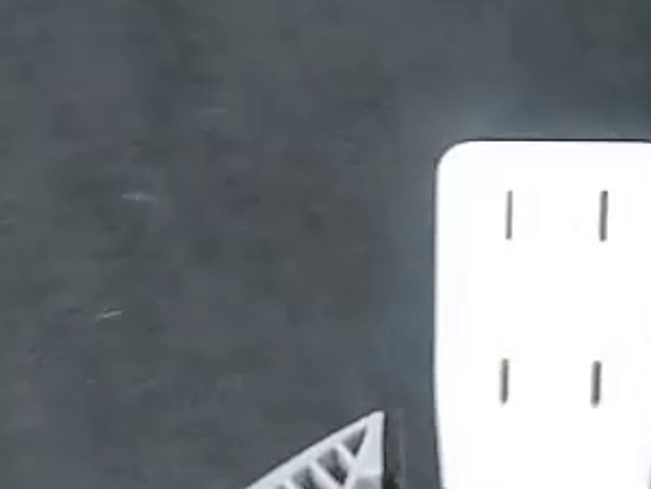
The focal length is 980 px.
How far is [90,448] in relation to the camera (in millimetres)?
159

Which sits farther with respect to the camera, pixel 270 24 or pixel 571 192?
pixel 270 24

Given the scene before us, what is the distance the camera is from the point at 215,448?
0.507ft

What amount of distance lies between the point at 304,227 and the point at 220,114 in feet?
0.073

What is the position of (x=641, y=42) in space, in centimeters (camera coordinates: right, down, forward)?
(4.6, -3.0, 14.3)

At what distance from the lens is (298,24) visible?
0.509 feet

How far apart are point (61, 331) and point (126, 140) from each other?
0.104ft

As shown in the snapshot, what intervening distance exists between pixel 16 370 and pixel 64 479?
0.74 inches

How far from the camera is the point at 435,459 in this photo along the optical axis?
0.480ft

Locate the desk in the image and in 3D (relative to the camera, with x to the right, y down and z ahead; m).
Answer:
[37, 218], at (-0.045, -0.004, 0.163)

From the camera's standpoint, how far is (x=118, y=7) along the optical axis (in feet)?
0.533

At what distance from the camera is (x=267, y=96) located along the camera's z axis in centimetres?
15.6

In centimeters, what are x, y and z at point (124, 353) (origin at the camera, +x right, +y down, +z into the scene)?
(-3.1, 1.7, 15.9)

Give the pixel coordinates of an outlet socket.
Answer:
(556, 292)

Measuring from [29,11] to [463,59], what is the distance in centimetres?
7.0

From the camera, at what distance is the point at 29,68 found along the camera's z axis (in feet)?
0.542

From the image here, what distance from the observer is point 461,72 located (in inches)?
5.86

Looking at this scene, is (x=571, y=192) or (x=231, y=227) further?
(x=231, y=227)
